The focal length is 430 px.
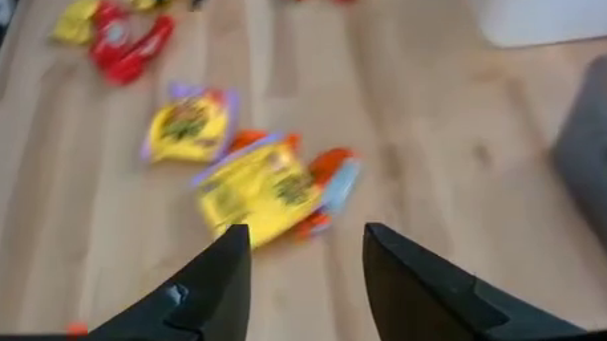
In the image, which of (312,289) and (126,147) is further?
(126,147)

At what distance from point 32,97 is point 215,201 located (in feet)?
0.81

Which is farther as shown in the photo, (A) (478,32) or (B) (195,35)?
(B) (195,35)

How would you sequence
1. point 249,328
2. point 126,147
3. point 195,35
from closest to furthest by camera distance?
point 249,328
point 126,147
point 195,35

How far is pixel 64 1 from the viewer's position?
0.48 meters

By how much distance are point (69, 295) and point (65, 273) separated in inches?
0.69

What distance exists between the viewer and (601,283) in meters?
0.28

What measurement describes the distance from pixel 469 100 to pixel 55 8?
0.45 metres

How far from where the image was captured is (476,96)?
0.36m

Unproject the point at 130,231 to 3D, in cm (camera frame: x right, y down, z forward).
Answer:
(-13.2, 4.7, 32.2)

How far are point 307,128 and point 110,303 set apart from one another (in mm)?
198

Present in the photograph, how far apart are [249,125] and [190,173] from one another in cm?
6.3

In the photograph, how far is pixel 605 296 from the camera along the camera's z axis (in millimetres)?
272

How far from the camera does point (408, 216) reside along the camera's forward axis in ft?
1.01

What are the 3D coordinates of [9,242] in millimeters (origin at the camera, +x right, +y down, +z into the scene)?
(-232, 57, 326)

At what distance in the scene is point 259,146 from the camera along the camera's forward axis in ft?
1.07

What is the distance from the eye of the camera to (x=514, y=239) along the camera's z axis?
0.966 ft

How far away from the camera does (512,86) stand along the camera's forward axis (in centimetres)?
35.9

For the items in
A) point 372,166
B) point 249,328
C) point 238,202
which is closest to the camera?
point 249,328

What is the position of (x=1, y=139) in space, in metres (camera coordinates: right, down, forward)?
(-0.279, -0.028, 0.382)

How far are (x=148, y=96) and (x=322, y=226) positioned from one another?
0.21 meters

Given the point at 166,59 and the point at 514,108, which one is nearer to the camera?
the point at 514,108

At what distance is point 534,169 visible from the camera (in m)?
0.32
